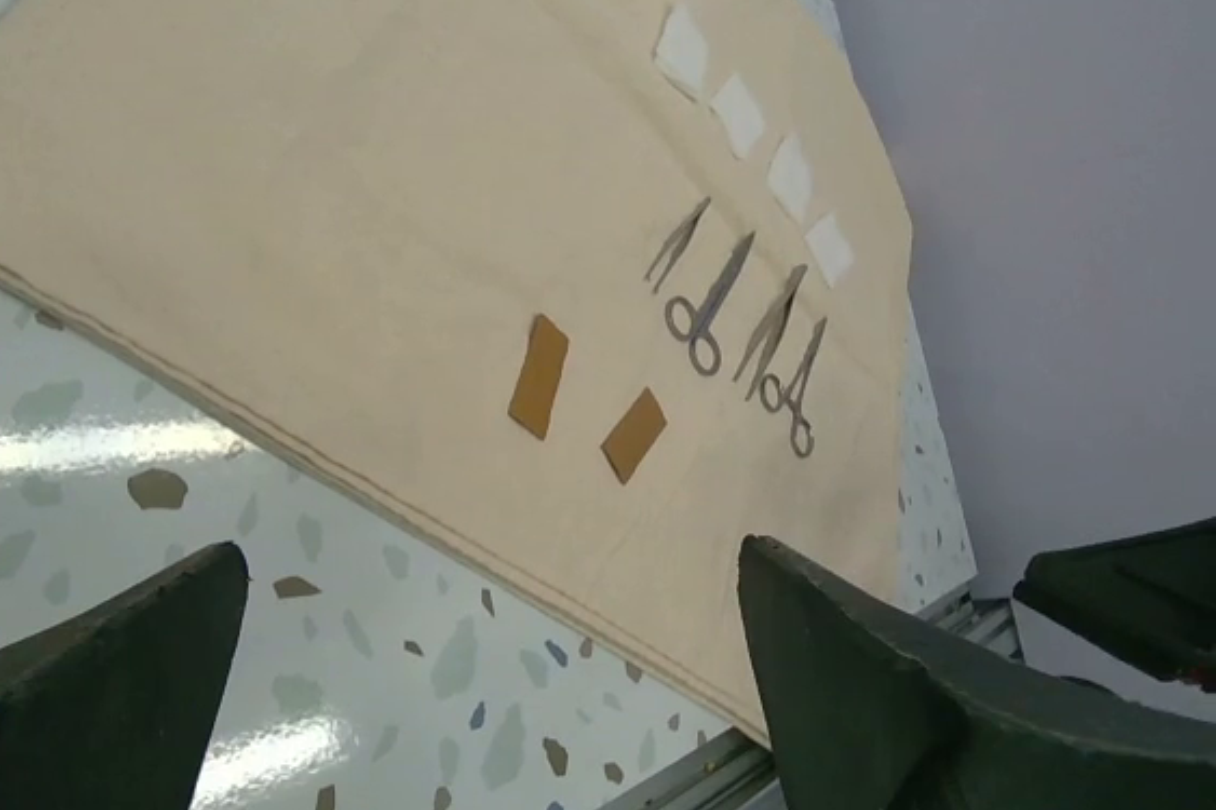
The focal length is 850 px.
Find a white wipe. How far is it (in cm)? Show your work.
Location: (733, 104)
Edges: (725, 85), (753, 144)
Size in the image = √((753 - 725)² + (144 - 85)²) = 65 px
True size ≈ 4.6 cm
Depth = focal length × true size / size in the image = 850 × 4.6 / 65 = 60.2 cm
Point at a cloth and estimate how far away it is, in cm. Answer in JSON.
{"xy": [296, 141], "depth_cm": 33.5}
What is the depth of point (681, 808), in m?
0.415
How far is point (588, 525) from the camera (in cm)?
40.6
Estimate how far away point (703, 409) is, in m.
0.497
